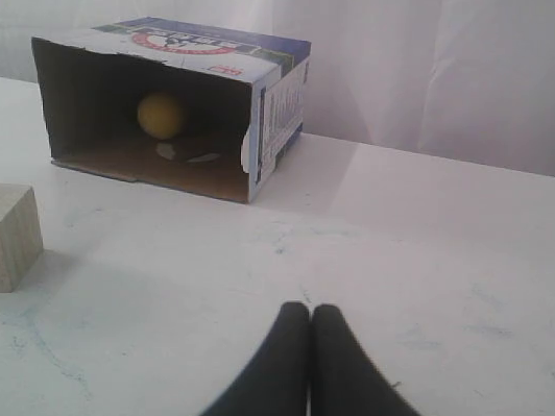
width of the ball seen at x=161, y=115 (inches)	2.4
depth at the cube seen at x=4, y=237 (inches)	14.9
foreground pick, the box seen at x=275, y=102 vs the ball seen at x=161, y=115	box
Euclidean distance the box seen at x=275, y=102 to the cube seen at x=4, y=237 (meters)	0.301
